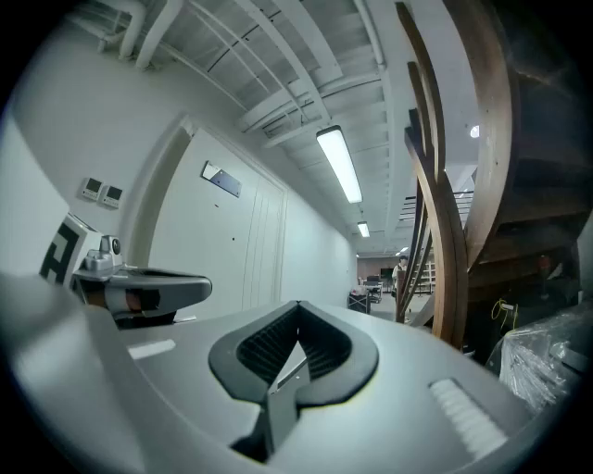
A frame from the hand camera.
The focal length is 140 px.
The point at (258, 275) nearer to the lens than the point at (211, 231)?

No

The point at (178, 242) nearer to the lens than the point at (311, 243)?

Yes

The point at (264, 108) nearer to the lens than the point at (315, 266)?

Yes

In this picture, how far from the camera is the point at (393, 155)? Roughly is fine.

Approximately 107 cm

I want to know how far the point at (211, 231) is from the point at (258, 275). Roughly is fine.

Approximately 47 cm

